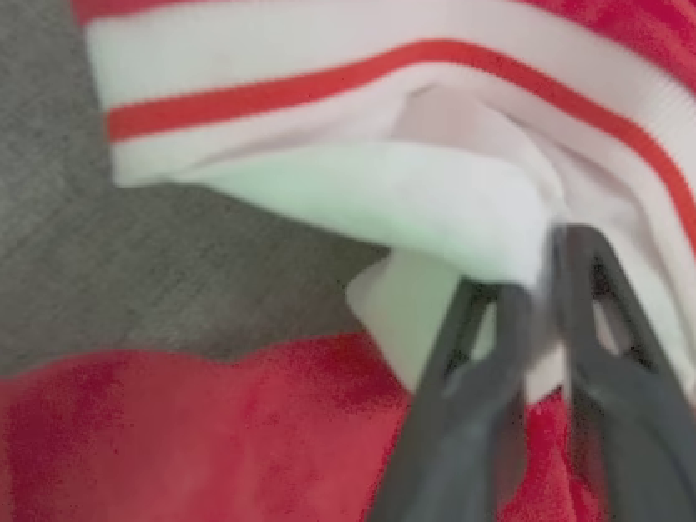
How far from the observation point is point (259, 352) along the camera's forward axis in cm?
13.8

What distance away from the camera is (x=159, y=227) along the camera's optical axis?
0.14 meters

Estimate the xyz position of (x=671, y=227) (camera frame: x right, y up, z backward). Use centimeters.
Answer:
(4.9, 0.5, -11.8)

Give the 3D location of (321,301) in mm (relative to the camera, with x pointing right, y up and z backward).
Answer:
(-4, -7, -146)

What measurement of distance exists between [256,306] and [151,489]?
0.03 meters

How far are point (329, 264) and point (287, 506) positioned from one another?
0.04m

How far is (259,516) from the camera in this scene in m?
0.13

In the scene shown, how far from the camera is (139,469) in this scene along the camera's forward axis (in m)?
0.12

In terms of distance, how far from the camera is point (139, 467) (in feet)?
0.40

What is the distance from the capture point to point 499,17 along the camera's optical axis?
0.12m

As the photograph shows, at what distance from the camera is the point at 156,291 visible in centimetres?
13.3

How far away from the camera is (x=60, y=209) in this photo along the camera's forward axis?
0.13 meters

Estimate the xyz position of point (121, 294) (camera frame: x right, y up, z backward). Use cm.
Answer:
(-3.2, -0.4, -13.0)

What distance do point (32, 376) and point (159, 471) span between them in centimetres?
2.1

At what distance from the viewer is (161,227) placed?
5.33 inches
